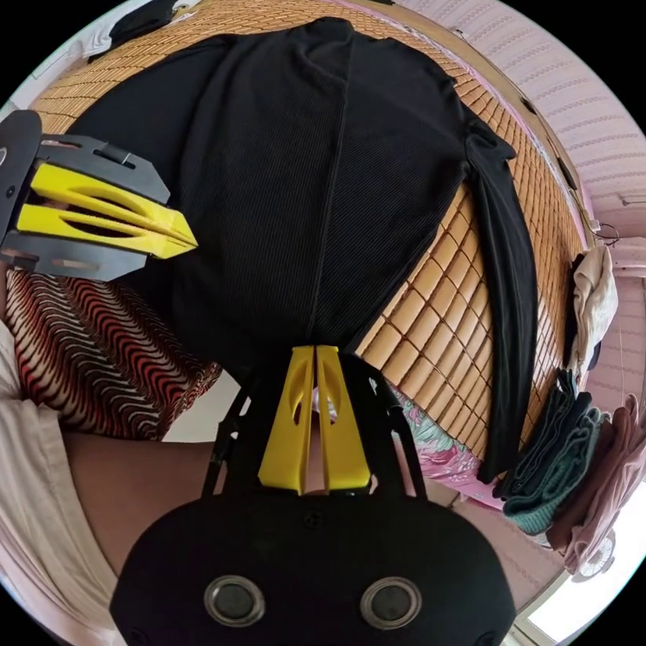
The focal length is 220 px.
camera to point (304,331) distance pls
15.4 centimeters.
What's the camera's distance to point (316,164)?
The camera is 14.9 centimeters from point (316,164).
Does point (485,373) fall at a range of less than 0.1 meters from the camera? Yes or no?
No
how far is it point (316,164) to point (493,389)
roughly 31.5 centimeters
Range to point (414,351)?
Around 19.2 centimeters.
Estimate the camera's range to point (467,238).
Approximately 21.0 centimeters.
